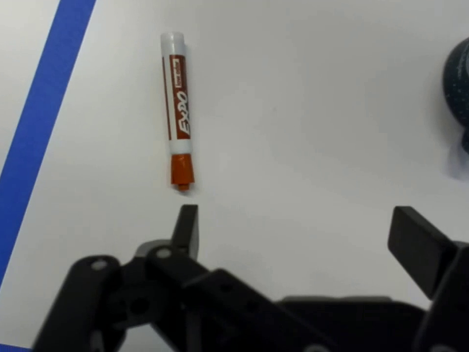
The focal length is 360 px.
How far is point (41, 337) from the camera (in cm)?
8.1
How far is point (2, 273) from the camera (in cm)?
26.3
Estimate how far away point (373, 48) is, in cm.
32.5
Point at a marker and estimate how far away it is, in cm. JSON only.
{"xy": [177, 113], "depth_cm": 27.5}
